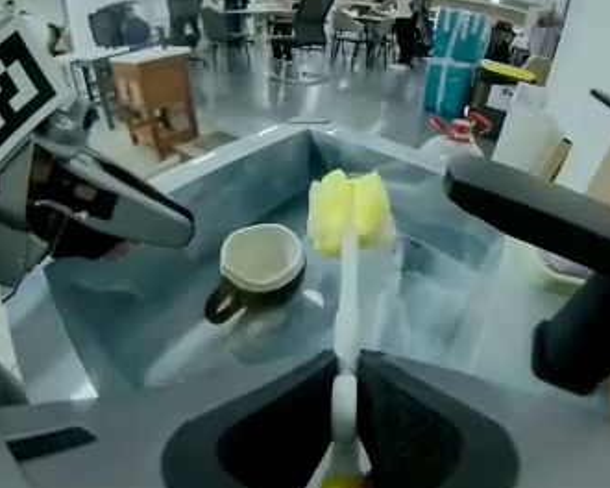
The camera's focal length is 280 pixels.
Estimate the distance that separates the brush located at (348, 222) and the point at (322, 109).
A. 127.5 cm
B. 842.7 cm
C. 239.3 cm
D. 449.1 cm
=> C
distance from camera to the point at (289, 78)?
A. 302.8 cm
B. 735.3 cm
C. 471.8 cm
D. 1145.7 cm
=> A
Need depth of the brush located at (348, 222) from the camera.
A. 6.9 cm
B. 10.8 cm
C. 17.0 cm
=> C
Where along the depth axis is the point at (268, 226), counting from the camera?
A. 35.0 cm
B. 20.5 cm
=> A
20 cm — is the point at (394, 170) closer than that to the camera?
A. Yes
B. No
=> B
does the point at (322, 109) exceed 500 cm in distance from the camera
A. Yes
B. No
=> B
